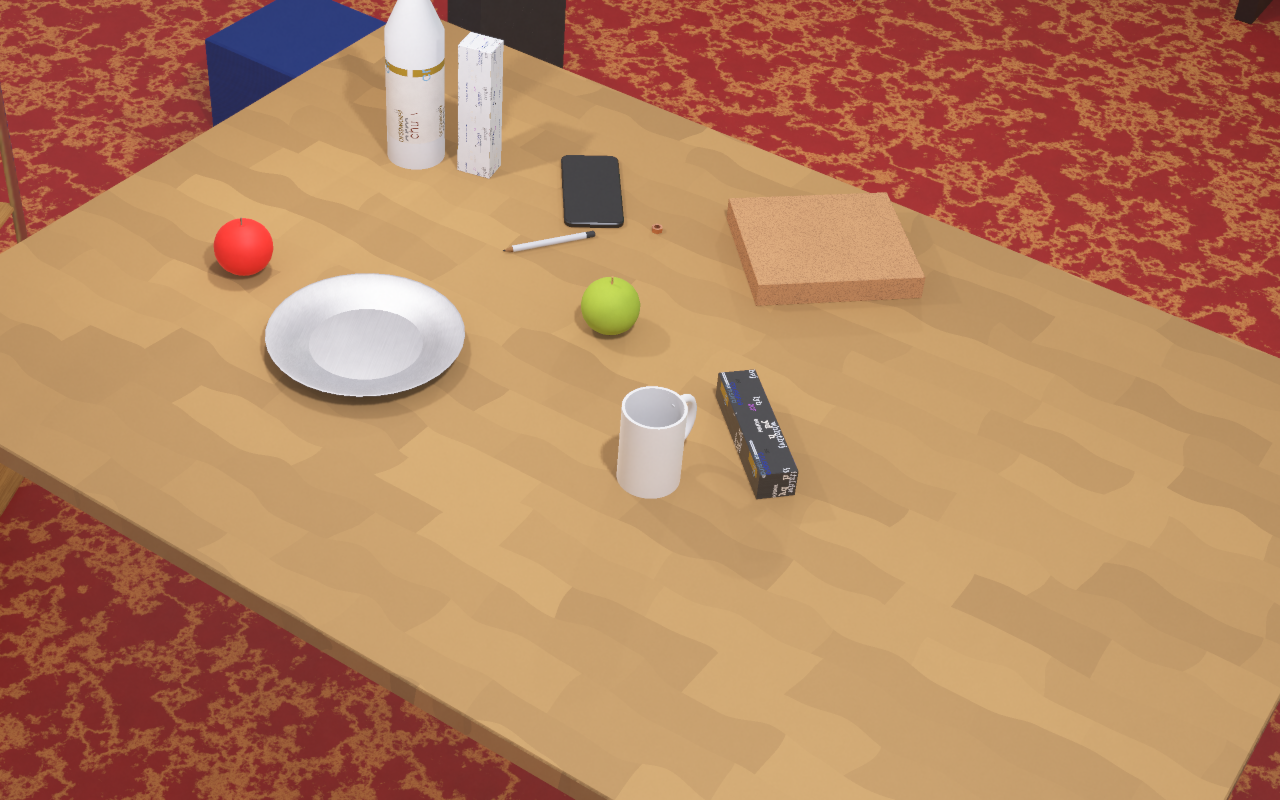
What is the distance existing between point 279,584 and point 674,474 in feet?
1.419

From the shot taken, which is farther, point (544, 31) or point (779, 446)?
point (544, 31)

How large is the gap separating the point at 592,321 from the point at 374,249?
318mm

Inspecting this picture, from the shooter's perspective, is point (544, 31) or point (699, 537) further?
point (544, 31)

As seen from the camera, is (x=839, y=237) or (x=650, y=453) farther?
(x=839, y=237)

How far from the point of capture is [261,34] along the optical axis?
147.98 inches

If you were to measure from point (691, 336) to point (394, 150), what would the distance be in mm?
512

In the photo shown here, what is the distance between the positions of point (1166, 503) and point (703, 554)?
528 mm

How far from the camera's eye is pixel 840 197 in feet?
7.989

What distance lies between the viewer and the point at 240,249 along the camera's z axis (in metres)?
2.236

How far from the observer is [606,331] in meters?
2.212

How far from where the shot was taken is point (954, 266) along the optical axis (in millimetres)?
2391

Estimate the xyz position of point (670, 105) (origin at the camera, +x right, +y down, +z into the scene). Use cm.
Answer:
(6.6, -63.9, 407.7)

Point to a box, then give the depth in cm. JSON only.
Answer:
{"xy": [756, 434], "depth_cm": 206.2}

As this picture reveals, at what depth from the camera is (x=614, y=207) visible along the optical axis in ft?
7.965

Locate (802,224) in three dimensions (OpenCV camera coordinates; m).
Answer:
(0.206, -0.222, 2.383)

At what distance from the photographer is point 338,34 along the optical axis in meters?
3.778

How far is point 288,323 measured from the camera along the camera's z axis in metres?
2.193
